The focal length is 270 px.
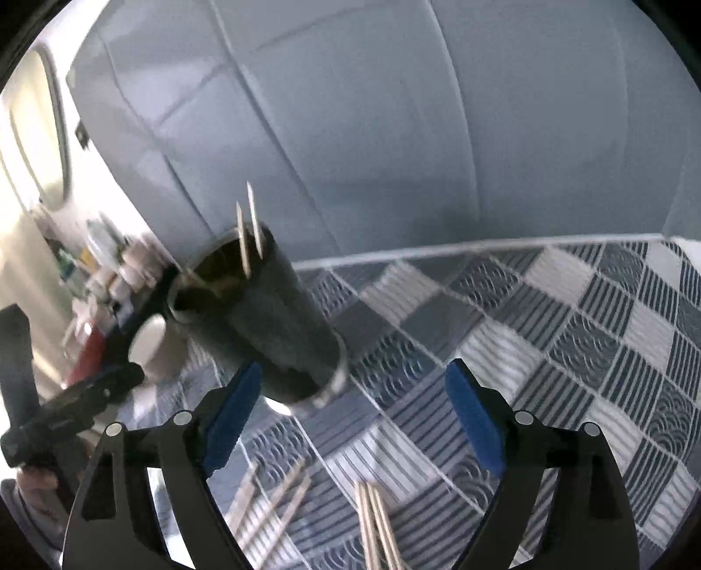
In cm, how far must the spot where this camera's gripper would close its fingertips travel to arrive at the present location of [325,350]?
12.0

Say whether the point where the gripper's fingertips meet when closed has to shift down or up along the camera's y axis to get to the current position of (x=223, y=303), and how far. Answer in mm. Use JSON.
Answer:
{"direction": "up", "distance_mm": 29}

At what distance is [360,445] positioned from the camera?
0.715 feet

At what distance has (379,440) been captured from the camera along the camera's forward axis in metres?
0.216

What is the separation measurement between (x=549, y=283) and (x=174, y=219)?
59.0cm

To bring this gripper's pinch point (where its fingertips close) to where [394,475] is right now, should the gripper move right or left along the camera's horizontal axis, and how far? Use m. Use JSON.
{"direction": "right", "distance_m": 0.036}

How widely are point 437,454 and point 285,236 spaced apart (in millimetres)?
340

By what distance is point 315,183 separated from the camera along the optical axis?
1.005ft

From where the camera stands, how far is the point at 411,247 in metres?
0.356

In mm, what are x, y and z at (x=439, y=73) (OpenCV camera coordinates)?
(82, -202, 179)

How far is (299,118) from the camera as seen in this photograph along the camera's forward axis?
24.3 cm

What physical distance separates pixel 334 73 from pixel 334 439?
0.353 metres

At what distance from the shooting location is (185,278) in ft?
0.696

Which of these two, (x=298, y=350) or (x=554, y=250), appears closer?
(x=298, y=350)

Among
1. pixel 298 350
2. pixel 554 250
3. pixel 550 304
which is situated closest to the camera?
pixel 298 350

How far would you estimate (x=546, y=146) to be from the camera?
197 mm

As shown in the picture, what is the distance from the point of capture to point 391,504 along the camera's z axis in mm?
171

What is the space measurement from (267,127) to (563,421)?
0.421 m

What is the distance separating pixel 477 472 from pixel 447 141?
307 mm

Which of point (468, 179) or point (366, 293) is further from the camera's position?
point (366, 293)

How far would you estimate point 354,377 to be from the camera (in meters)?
0.272

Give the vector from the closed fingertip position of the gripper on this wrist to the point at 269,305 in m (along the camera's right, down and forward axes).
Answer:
(-0.057, -0.027, 0.053)

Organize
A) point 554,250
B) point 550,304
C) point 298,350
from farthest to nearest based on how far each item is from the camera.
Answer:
point 554,250, point 550,304, point 298,350

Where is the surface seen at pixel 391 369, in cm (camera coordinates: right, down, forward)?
(4.1, 7.8, 26.2)

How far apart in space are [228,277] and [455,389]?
21.8cm

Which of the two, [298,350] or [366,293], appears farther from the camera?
[366,293]

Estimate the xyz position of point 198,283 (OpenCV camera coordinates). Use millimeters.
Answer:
(-141, -8, 223)
